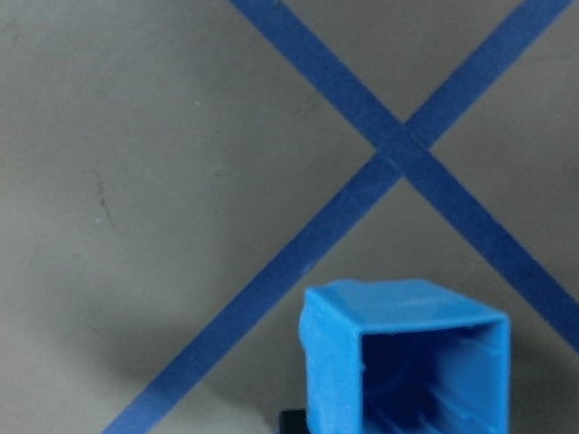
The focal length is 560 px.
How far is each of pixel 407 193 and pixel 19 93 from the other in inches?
4.44

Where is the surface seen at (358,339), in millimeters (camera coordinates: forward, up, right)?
(112, -25, 14)

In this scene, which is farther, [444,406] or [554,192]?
[554,192]

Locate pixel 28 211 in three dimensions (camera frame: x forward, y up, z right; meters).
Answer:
(0.162, 0.002, -0.075)

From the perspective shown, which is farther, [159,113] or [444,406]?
[159,113]

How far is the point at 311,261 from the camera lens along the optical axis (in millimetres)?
161

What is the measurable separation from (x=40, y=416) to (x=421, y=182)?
0.13m

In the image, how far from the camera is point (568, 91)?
157 millimetres

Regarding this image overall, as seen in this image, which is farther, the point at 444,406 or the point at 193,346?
the point at 193,346

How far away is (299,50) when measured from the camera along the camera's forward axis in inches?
6.18

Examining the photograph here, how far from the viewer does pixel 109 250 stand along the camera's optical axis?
0.16m

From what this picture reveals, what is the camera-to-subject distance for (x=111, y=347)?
164 millimetres

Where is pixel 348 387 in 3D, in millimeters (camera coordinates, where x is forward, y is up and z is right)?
(114, -35, 12)

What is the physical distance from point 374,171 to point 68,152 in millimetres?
87

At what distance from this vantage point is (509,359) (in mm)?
163

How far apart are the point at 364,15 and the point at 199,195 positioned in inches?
2.67

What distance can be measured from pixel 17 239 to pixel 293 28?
3.91 inches

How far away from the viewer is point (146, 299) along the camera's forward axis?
163mm

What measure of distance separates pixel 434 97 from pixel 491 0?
3.0 centimetres

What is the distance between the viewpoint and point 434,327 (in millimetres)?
118

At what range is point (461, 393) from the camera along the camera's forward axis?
0.13 meters
